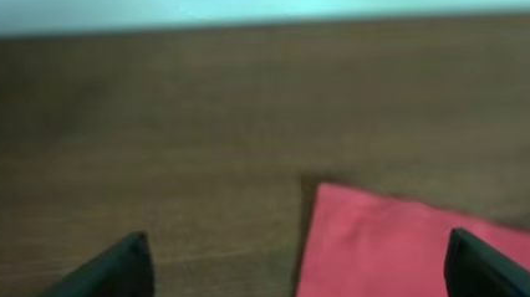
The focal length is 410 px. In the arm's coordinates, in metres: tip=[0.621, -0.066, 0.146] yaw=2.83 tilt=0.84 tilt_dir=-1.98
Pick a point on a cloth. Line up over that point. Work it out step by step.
Cloth: at (371, 286)
Where the gripper would land: (270, 262)
Offset right in the picture ≈ 0.060 m
Offset up in the picture ≈ -0.012 m
Picture right, in the arm's axes = (cos(yaw), sin(yaw)) = (cos(2.83), sin(2.83)) = (-0.952, 0.307)
Picture up, in the arm's axes = (-sin(yaw), cos(yaw)) = (-0.307, -0.952)
Move = offset right × picture right + offset up × picture up = 0.060 × (-0.952, 0.307) + (-0.012) × (-0.307, -0.952) = (-0.053, 0.030) m
New position = tip + move = (0.621, -0.066) + (-0.053, 0.030) = (0.568, -0.036) m
Length of the move = √((-0.053)² + 0.030²) = 0.061 m
Lined up before moving (within 0.02 m)? 0.061 ≥ 0.02, so no
